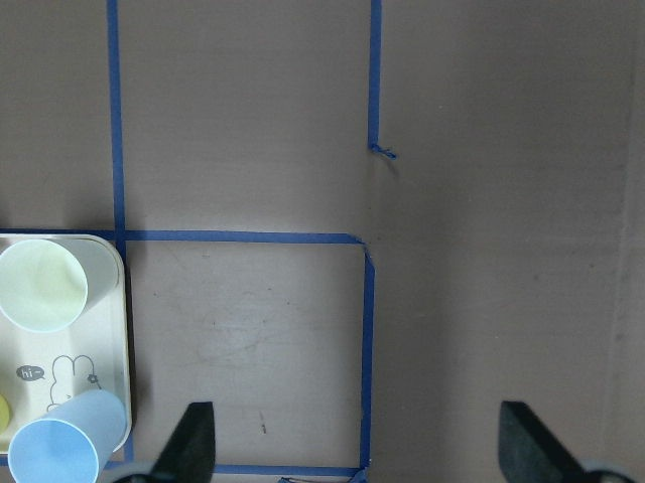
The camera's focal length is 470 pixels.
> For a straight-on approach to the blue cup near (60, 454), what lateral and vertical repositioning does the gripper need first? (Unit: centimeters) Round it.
Left 26 cm; down 17 cm
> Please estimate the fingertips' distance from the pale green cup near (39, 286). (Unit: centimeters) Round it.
~40 cm
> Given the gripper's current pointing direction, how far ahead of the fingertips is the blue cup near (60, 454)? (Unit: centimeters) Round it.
~26 cm
